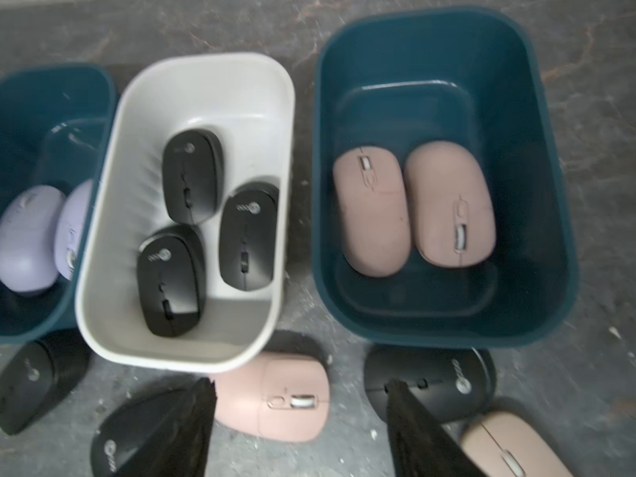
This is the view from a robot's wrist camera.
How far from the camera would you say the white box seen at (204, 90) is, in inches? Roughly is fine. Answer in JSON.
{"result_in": 10}
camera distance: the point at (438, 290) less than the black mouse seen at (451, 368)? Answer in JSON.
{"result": false}
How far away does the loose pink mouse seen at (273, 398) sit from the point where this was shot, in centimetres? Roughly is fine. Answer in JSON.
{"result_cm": 20}
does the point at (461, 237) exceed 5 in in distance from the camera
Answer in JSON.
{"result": true}
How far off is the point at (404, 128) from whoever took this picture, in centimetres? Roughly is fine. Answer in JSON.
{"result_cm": 27}
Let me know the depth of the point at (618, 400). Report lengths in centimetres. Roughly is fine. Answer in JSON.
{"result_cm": 21}
